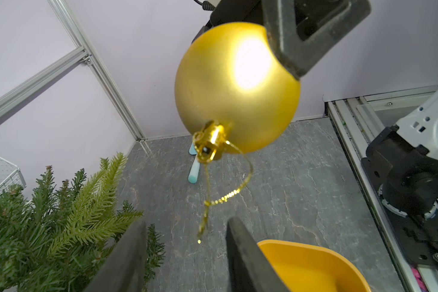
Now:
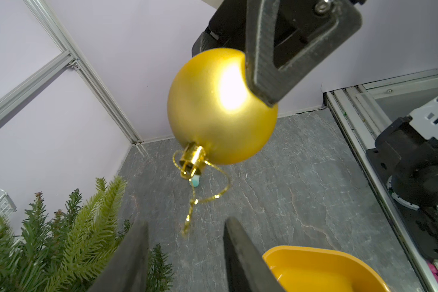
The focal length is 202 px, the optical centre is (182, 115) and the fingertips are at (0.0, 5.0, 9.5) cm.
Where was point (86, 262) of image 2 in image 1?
[87, 228]
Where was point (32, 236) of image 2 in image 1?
[41, 202]
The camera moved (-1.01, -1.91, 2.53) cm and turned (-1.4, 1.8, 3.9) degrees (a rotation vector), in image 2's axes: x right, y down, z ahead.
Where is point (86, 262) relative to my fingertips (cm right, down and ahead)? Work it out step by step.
Match in image 1: (87, 228)
Lens distortion: small
Corrected for the turn = (87, 228) rotated by (1.4, -1.8, -3.9) degrees = (88, 230)
Disparity in y = 230 - 262 = -32 px
Pixels from centre = 230 - 115 = 115 px
Depth = (focal length * move down - pixels from centre * move ahead) / disparity = (202 * (-1.91) - 115 * 2.53) / (-32) = (-385.82 - 290.95) / (-32) = -676.77 / (-32) = 21.1 cm
Right of the camera ~ -10.1 cm
Down from the camera ~ 14.4 cm
Offset = (right, down, depth) - fingertips = (-10.1, 14.4, 21.1) - (0.0, 5.0, 9.5) = (-10.1, 9.4, 11.6) cm
Between the fingers? no
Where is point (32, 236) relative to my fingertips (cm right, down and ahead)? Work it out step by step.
Match in image 1: (41, 202)
Lens distortion: small
Corrected for the turn = (41, 202) rotated by (1.4, -1.8, -3.9) degrees = (39, 208)
Disparity in y = 208 - 236 = -28 px
Pixels from centre = 208 - 115 = 93 px
Depth = (focal length * move down - pixels from centre * move ahead) / disparity = (202 * (-1.91) - 93 * 2.53) / (-28) = (-385.82 - 235.29) / (-28) = -621.11 / (-28) = 22.2 cm
Right of the camera ~ -16.5 cm
Down from the camera ~ 12.5 cm
Offset = (right, down, depth) - fingertips = (-16.5, 12.5, 22.2) - (0.0, 5.0, 9.5) = (-16.5, 7.5, 12.7) cm
Between the fingers? no
